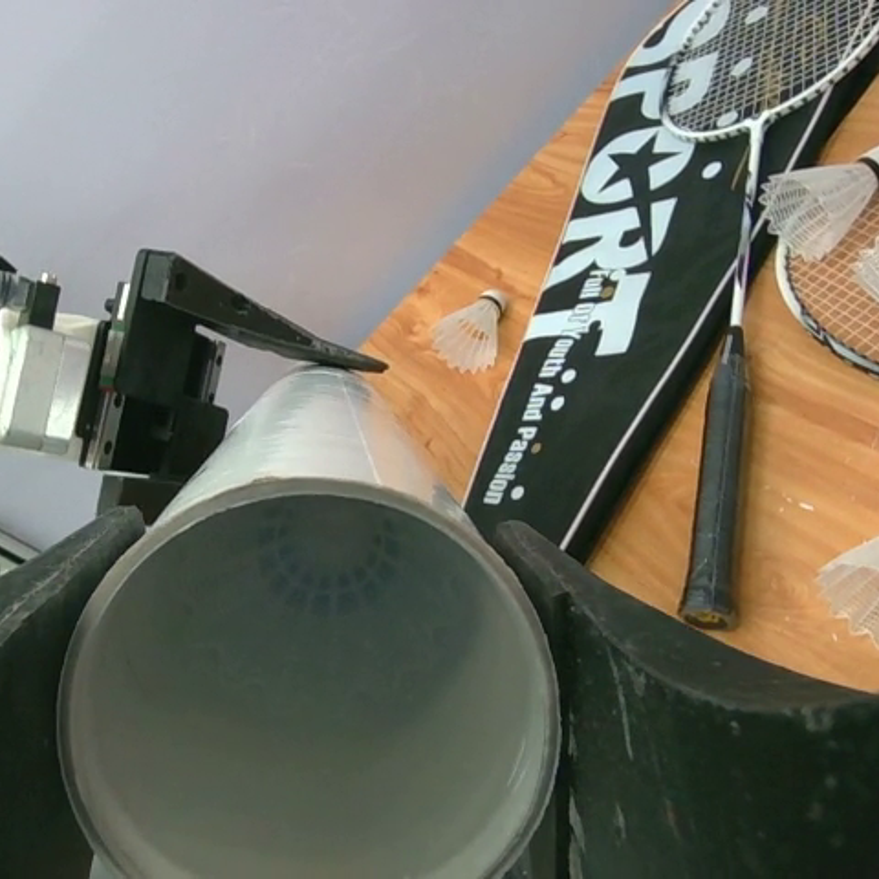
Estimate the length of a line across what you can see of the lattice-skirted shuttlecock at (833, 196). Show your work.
Physical span ≈ 4.8 cm
Edge pixels: (826, 166), (843, 237)
Span in pixels = √((843 - 826)² + (237 - 166)²) = 73 px
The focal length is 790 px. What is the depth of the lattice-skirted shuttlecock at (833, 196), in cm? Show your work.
Depth = focal length · physical span / span in pixels = 790 · 4.8 / 73 = 51.9 cm
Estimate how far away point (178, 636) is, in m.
0.119
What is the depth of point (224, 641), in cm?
12.5
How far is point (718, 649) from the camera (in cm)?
8.1
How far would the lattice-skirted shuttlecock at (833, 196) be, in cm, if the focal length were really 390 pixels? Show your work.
Depth = focal length · physical span / span in pixels = 390 · 4.8 / 73 = 25.6 cm
